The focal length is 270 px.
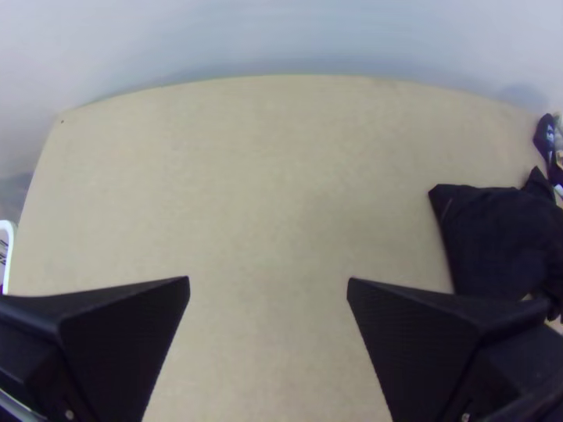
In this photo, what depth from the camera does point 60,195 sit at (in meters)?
0.293

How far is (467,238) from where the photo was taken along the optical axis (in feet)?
0.887

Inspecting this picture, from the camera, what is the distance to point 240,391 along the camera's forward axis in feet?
0.694

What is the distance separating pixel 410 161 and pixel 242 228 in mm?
233

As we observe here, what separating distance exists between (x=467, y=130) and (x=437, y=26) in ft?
0.616

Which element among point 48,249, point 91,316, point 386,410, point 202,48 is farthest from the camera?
point 202,48

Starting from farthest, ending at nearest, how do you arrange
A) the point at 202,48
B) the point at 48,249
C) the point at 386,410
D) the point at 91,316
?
the point at 202,48, the point at 48,249, the point at 386,410, the point at 91,316

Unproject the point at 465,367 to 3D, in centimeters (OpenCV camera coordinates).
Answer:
(4.1, 3.4, 4.1)

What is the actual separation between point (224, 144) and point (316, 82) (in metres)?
0.179

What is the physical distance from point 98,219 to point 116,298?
28.7 centimetres

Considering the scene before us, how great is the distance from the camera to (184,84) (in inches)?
14.96

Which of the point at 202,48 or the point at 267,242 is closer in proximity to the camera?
the point at 267,242

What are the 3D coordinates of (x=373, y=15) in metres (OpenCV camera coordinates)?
(0.146, -0.302, 0.319)

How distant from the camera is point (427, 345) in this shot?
0.056m

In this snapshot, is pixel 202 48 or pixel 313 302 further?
pixel 202 48

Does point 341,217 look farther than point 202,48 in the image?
No

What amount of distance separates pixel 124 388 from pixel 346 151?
325 millimetres

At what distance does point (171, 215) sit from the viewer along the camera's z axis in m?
0.284

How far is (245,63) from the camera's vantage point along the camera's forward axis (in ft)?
1.270

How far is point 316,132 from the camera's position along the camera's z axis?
338mm

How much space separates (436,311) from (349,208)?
0.243 m

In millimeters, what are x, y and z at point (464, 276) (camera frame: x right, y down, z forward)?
(211, 73, 252)

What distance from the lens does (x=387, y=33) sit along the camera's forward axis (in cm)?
34.8
